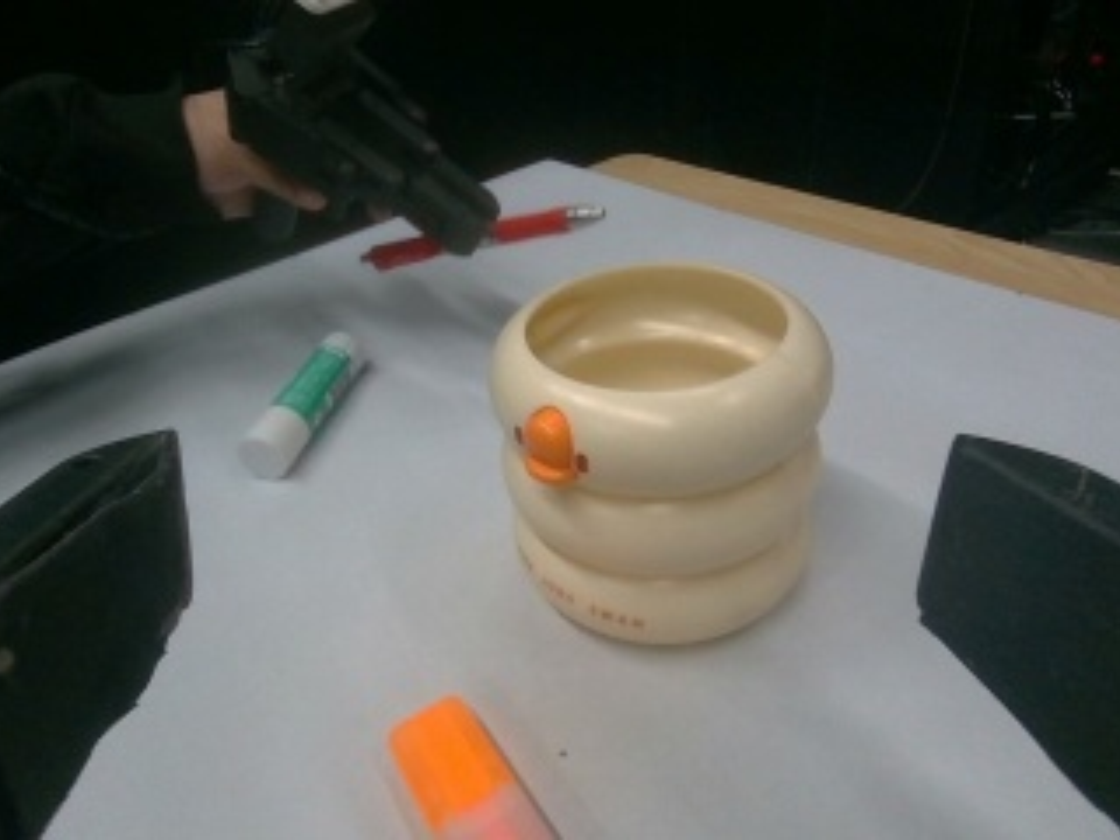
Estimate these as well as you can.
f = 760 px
Q1. the glue stick near 278,439, width
I need it in centimeters. No need to be exact. Return JSON.
A1. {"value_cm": 3}

Q2. If you measured straight from the glue stick near 278,439 to the red pen near 544,222 with a ruler, what would you get in centimeters? No need to be exact. Return JSON.
A2. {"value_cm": 16}

Q3. Which is farther away in this picture, the orange highlighter near 467,792 or the glue stick near 278,439? Return JSON.
A3. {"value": "glue stick"}

